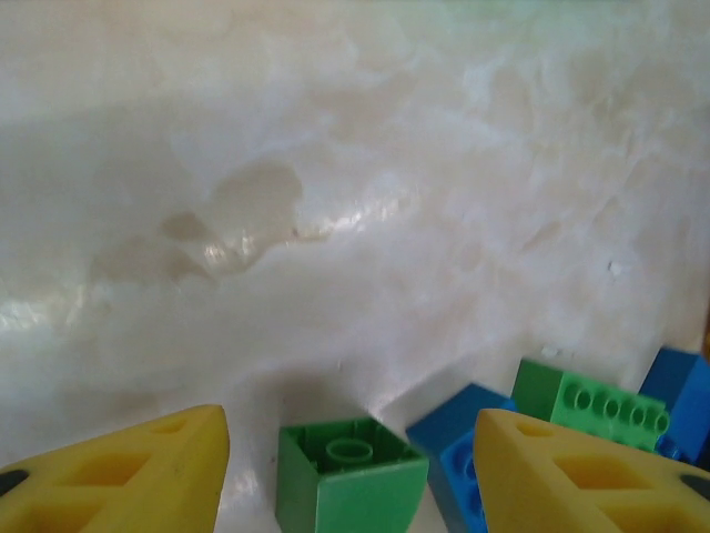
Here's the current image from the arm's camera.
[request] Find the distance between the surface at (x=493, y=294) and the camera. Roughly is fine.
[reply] Somewhere near 16 cm.
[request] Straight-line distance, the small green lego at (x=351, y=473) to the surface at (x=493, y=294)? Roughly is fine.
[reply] Roughly 9 cm.
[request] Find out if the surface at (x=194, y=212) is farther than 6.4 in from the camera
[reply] nope
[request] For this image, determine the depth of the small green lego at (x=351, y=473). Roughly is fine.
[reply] About 10 cm.
